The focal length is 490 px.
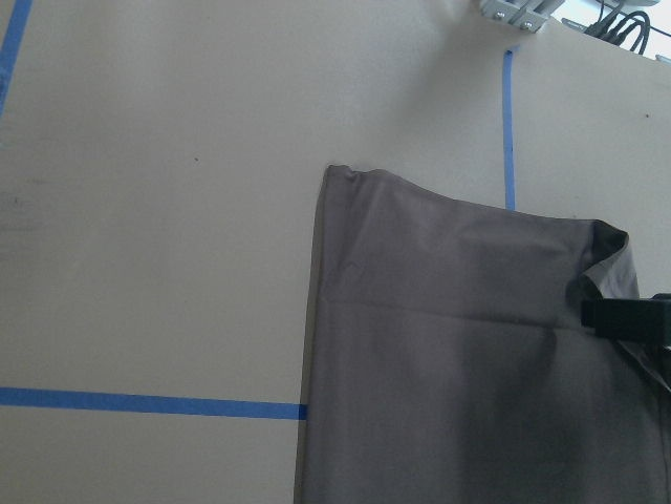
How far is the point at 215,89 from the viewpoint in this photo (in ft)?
1.20

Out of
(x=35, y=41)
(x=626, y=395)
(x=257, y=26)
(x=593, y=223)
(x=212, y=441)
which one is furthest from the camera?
(x=593, y=223)

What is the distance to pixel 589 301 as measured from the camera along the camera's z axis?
0.42 m

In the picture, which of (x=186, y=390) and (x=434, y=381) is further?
(x=434, y=381)

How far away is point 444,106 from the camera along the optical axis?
1.425 ft

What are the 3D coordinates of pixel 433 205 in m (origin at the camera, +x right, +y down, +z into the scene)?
(0.081, -0.041, 0.406)

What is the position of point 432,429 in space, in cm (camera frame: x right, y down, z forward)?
(7.1, 12.8, 35.8)

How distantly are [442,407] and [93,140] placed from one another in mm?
311

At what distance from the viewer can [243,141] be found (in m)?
0.36

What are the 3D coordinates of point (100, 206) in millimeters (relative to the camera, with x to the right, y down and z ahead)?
(-154, -32, 318)

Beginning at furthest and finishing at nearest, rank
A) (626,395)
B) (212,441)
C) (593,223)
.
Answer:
1. (593,223)
2. (626,395)
3. (212,441)

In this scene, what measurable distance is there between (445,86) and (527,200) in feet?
0.42

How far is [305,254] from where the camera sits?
359mm

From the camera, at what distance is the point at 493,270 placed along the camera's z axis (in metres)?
0.41

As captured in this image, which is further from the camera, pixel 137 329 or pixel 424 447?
pixel 424 447

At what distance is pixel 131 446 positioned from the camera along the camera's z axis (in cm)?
29.2

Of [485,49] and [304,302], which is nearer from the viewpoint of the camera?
[304,302]

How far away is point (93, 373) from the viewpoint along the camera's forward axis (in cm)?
29.5

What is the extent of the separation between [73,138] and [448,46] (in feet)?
1.07

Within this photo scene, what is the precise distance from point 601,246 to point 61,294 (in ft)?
1.47

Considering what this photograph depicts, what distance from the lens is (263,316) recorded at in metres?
0.34

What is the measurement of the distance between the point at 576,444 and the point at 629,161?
0.29m

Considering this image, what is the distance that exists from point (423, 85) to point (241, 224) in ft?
0.69
